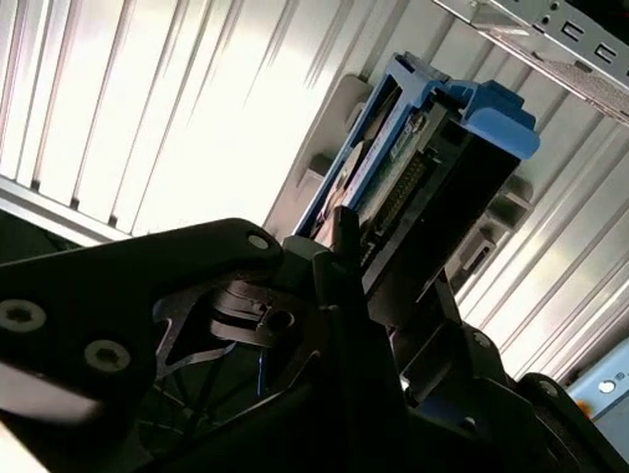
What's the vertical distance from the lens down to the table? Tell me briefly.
The lens's height over the table is 18.3 inches.
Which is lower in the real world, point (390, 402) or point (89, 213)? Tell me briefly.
Of point (390, 402) and point (89, 213), point (89, 213) is lower.
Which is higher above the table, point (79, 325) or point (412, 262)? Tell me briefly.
The one that's higher is point (79, 325).
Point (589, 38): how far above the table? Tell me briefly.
Relative to the table, the height of point (589, 38) is 6.9 inches.
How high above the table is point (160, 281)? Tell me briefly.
Point (160, 281) is 15.4 inches above the table.
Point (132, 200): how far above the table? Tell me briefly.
Relative to the table, the height of point (132, 200) is 0.0 inches.
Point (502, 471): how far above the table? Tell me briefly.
Point (502, 471) is 16.1 inches above the table.
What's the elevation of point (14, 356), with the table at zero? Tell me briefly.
Relative to the table, the height of point (14, 356) is 16.4 inches.
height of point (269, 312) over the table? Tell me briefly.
Measured up from the table, point (269, 312) is at 14.6 inches.
